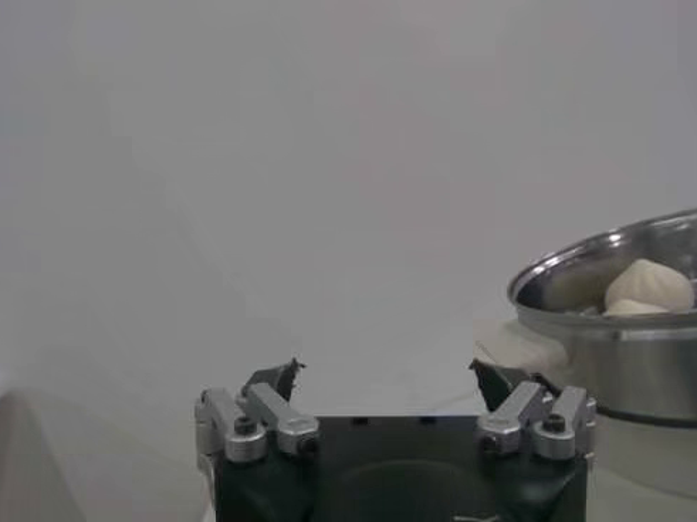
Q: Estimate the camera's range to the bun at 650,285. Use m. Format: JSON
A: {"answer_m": 0.41}
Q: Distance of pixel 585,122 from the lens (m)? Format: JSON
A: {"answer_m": 0.70}
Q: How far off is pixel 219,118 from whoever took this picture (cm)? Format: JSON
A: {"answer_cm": 65}
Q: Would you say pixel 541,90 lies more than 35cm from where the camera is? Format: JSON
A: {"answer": true}
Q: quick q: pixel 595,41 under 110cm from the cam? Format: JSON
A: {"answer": true}
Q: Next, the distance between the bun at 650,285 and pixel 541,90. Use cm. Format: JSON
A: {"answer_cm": 39}
